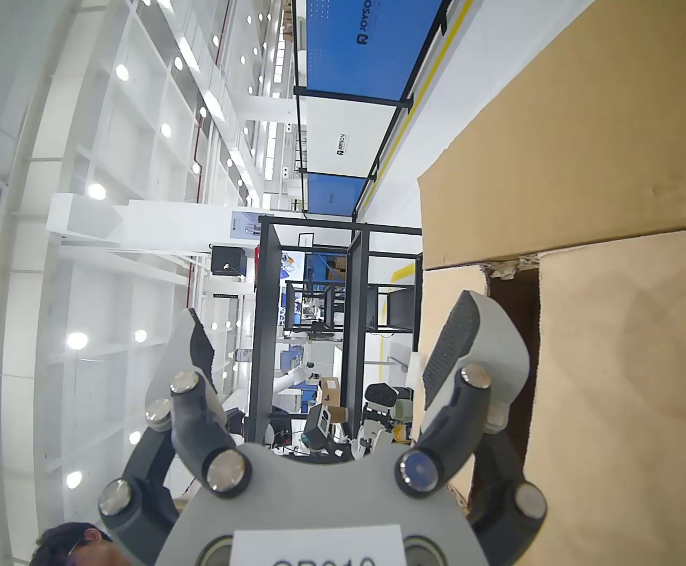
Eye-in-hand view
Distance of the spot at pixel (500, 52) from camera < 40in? no
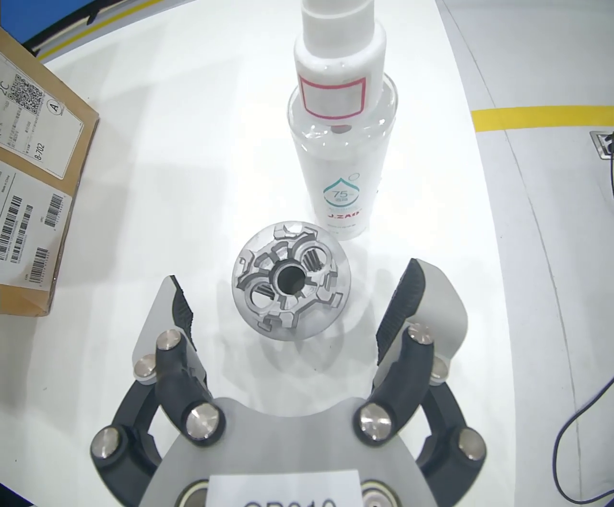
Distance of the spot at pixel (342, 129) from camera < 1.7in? no
